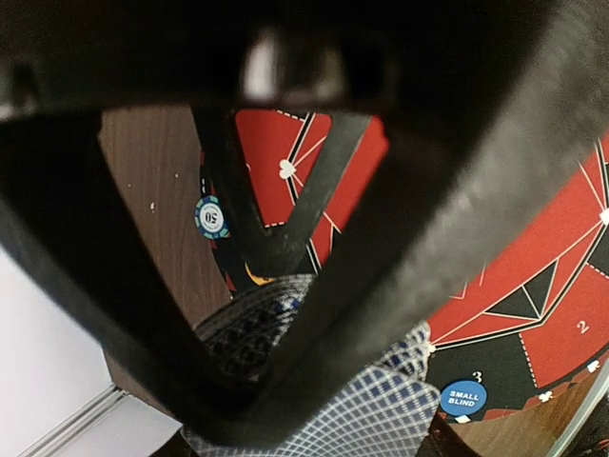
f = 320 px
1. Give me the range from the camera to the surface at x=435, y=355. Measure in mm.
273 mm.
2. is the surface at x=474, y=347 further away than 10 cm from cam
Yes.
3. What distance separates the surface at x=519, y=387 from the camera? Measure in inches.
9.9 in.
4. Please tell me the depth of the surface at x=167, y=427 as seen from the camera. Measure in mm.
488 mm.
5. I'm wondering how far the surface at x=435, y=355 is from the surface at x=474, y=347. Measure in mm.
38 mm.
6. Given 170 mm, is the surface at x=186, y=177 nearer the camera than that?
No.
